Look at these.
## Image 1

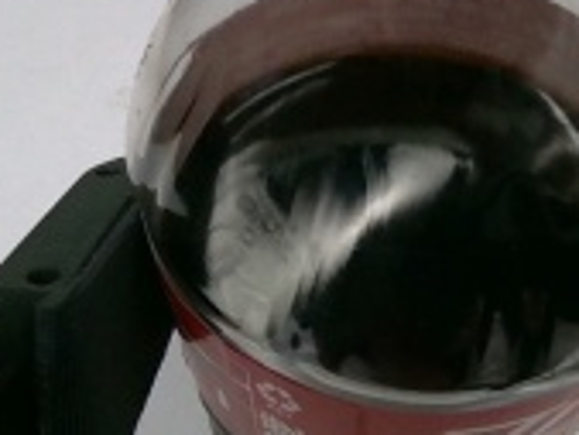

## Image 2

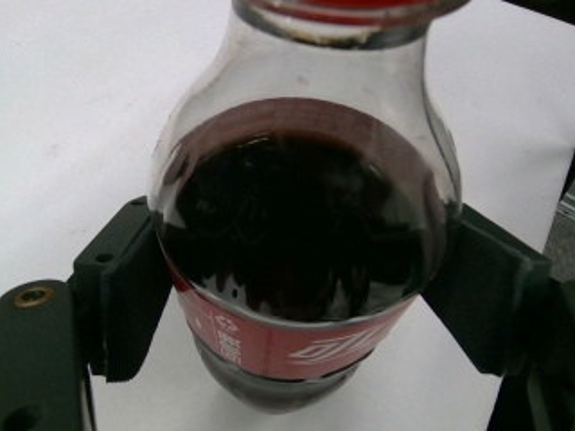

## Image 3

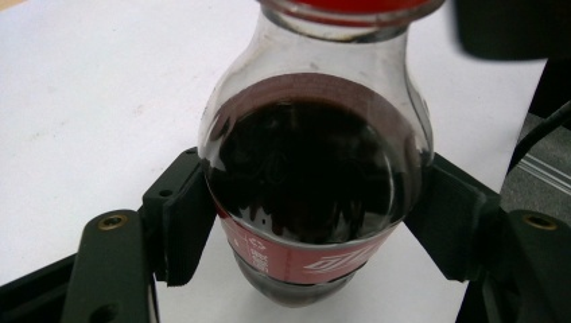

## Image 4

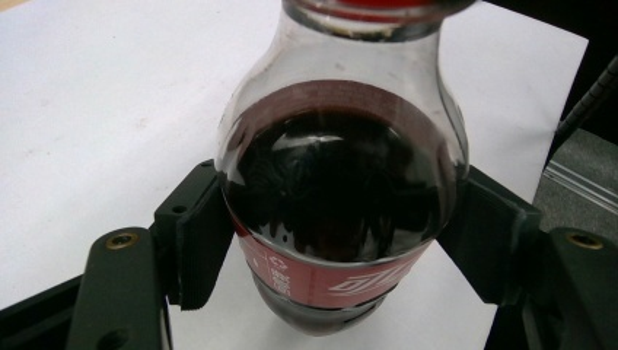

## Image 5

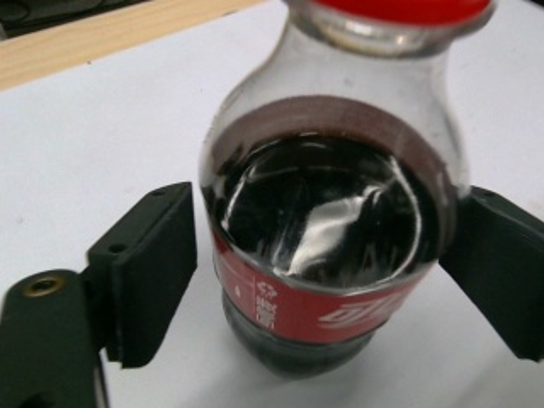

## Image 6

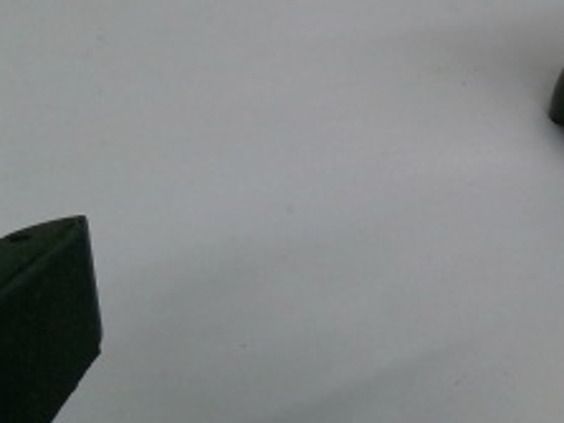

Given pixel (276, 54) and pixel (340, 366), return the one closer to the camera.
pixel (340, 366)

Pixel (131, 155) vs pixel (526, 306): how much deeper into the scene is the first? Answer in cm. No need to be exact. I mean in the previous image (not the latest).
roughly 14 cm

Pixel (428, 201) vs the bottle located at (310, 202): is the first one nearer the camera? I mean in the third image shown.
no

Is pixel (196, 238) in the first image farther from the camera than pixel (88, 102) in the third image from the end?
no

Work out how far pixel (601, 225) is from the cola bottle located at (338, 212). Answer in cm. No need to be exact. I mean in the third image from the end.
roughly 124 cm

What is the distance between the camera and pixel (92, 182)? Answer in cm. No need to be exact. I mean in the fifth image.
roughly 21 cm

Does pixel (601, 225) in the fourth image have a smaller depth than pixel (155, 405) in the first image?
no

